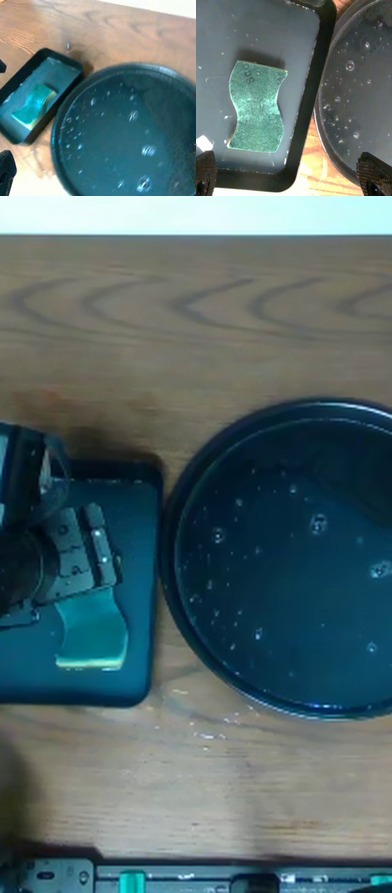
- fingertip-to-green sponge at pixel (256,106) lateral offset: 1.6 inches to the left
- the green sponge at pixel (256,106) forward distance from tips along the approach axis: 5.2 inches
